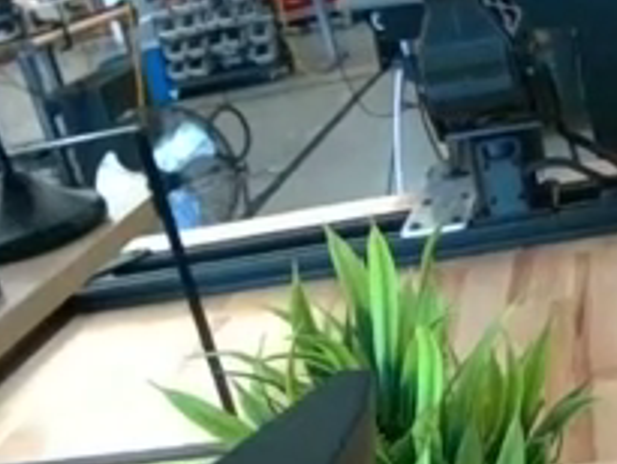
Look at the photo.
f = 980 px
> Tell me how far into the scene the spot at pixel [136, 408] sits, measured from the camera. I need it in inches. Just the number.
24.5
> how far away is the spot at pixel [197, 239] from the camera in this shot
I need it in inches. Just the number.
35.6
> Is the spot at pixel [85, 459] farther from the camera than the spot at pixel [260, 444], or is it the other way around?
spot at pixel [85, 459]
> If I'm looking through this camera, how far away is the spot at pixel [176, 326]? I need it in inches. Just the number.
28.9
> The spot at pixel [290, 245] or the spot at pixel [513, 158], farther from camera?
spot at pixel [290, 245]
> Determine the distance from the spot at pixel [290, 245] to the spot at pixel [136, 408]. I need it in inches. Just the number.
8.9
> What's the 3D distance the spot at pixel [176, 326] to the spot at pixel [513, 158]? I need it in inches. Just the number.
10.8
